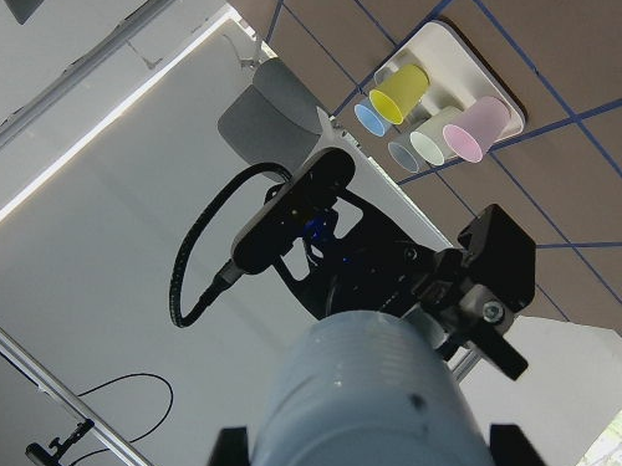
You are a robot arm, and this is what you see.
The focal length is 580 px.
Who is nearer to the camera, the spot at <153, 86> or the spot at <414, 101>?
That's the spot at <414, 101>.
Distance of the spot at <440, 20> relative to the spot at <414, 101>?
Straight line: 17.0 cm.
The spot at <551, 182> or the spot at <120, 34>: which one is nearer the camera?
It looks like the spot at <551, 182> is nearer.
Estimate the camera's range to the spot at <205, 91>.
That's 266.5 cm.
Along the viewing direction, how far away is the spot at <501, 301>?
Close to 21.6 cm.
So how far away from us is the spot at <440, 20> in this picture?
85.1 cm.
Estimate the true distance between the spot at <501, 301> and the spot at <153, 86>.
Around 260.9 cm, point to point.
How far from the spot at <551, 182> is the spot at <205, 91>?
Looks like 200.8 cm.
